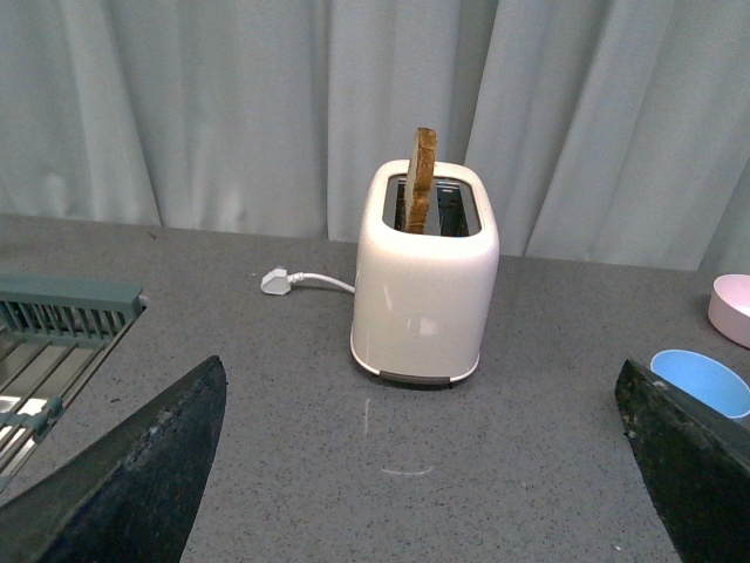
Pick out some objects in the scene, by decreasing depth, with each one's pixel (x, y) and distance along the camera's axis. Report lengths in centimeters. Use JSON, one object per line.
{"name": "green dish rack", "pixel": [55, 332], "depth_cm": 59.5}
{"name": "pink bowl", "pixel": [729, 307], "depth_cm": 56.8}
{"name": "blue bowl", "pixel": [702, 377], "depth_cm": 42.8}
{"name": "white toaster", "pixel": [422, 302], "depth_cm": 41.6}
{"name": "bread slice", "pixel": [420, 176], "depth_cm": 38.9}

